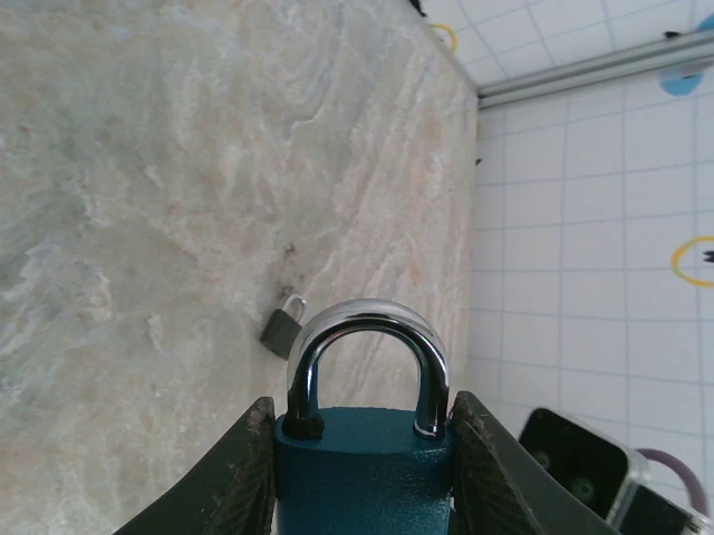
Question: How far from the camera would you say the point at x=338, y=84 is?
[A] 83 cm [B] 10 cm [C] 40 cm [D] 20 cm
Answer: C

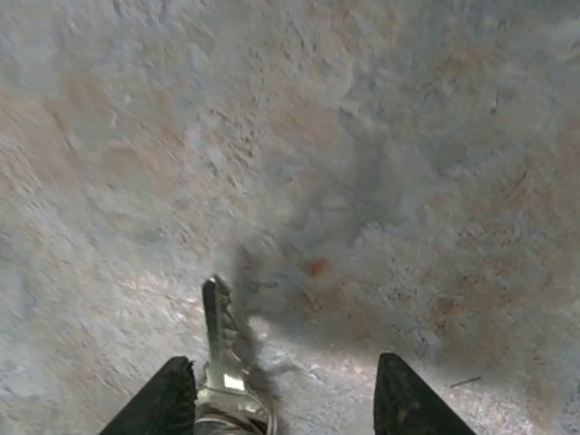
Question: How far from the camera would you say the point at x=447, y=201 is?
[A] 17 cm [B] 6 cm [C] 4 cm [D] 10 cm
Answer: D

